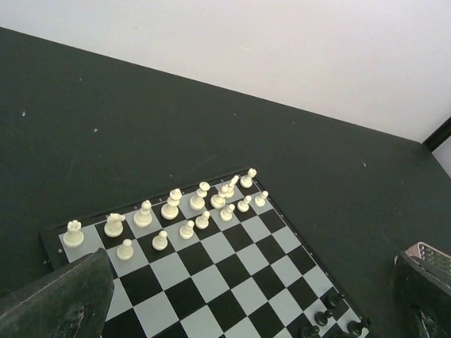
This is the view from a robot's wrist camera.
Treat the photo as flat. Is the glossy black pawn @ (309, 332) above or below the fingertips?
The glossy black pawn @ (309, 332) appears below the fingertips in the photo.
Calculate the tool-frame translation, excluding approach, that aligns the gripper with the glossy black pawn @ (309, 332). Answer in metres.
The alignment correction needed for the glossy black pawn @ (309, 332) in the end effector's frame is 0.058 m right and 0.227 m down.
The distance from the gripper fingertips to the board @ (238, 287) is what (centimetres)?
My estimate: 26.3 cm.
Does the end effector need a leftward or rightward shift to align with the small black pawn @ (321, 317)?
That's right.
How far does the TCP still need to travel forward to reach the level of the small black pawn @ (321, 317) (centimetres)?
16.8 cm along the approach axis.
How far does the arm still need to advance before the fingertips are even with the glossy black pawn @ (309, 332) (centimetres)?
About 14.5 cm.
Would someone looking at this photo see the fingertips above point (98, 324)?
Yes.
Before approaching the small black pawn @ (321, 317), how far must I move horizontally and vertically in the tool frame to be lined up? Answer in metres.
To line the gripper up with the small black pawn @ (321, 317) in its own frame, it should move 0.076 m right and 0.233 m down.
